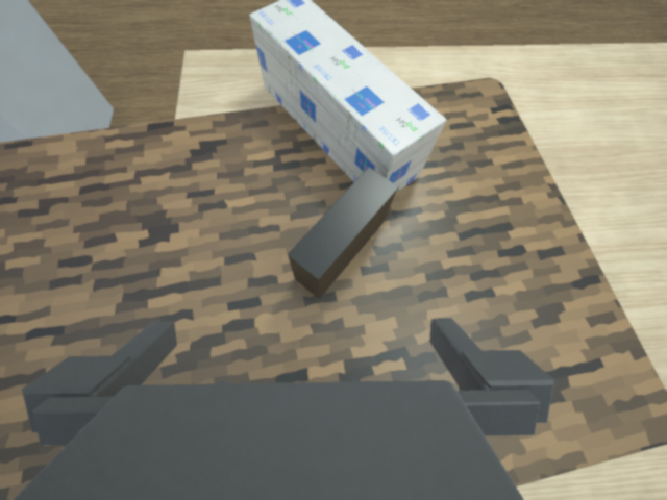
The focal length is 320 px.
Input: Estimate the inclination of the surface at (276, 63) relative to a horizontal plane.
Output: 90 deg
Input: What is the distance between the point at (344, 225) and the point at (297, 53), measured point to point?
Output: 7 in
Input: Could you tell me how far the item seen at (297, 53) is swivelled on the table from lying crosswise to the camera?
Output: 51 deg
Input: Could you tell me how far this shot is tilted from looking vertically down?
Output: 21 deg
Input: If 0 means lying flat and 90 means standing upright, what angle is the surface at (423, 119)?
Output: 0 deg
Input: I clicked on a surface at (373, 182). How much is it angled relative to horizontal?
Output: 0 deg
